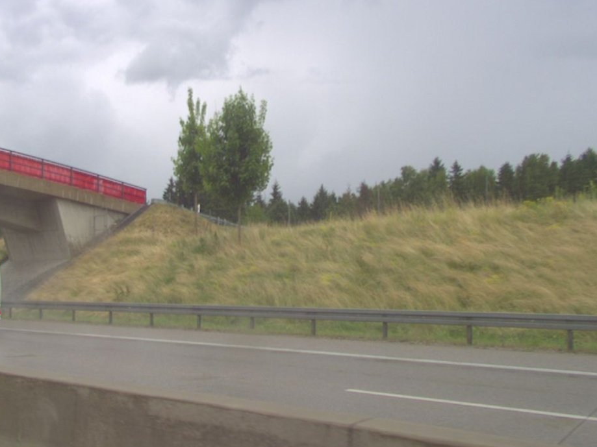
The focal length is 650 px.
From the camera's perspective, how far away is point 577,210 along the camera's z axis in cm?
2288

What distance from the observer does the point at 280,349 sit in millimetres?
14485

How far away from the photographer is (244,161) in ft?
95.6

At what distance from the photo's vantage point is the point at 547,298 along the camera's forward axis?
19.1m

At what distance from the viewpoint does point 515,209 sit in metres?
23.8

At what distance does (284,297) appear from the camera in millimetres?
23181

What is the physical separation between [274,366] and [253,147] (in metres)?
18.0

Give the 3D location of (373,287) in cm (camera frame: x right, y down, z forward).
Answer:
(239, 207, 2199)

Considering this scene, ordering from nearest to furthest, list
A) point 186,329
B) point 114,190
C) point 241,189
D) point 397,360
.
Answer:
1. point 397,360
2. point 186,329
3. point 241,189
4. point 114,190

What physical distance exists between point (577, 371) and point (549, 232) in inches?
446

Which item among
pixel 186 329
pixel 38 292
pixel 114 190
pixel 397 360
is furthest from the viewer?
pixel 114 190

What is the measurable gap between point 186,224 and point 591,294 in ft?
78.5

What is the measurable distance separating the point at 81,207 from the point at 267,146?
1250 cm

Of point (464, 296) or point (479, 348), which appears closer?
point (479, 348)

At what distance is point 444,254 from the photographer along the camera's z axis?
22.6 m

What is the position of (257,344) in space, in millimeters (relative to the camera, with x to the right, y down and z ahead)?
(-1000, 2826, 15577)

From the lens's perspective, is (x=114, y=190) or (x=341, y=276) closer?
(x=341, y=276)

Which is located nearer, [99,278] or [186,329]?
[186,329]

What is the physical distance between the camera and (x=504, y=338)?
17.8 m

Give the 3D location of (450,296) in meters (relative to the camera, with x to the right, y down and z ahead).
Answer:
(4.38, 2.13, 20.15)

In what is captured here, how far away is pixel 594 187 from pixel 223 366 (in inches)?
871

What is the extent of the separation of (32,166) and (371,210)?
1794 centimetres

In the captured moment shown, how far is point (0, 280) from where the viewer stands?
622 inches
